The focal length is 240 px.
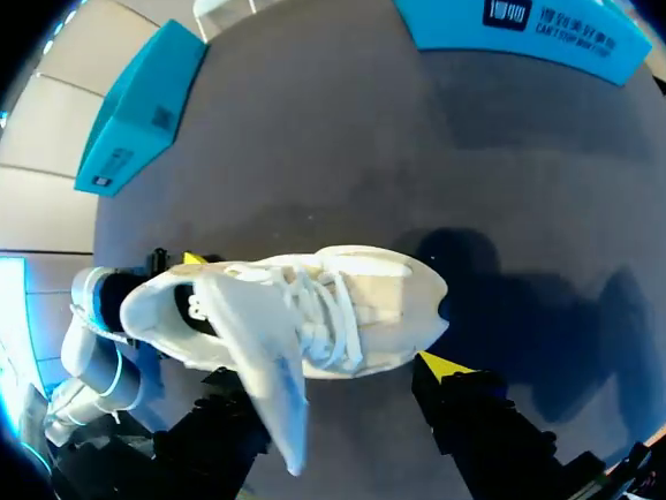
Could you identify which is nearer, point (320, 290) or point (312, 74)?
point (320, 290)

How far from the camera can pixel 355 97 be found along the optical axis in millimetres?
224

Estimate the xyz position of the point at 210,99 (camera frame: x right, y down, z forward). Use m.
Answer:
(-0.211, -0.254, 0.313)

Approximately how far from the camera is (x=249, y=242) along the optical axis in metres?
0.26

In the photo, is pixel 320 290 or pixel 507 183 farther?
pixel 507 183

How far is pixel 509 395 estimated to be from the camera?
15.5 centimetres

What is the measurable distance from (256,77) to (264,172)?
0.571 feet

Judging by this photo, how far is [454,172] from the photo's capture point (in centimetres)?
18.8

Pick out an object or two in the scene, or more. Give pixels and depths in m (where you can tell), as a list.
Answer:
- shoe (350,310): 0.135 m
- insole (271,379)

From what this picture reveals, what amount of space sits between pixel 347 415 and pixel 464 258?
192 millimetres

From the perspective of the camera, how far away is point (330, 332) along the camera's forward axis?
0.13 m

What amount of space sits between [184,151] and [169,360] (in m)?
0.34

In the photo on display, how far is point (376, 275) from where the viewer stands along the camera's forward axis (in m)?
0.15

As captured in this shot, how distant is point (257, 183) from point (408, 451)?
33.7cm

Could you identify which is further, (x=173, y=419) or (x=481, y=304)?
(x=173, y=419)

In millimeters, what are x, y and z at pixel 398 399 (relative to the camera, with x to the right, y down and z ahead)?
(59, 141, 193)

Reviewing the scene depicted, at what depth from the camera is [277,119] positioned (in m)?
0.26

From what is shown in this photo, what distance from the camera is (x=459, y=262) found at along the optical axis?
0.604 feet
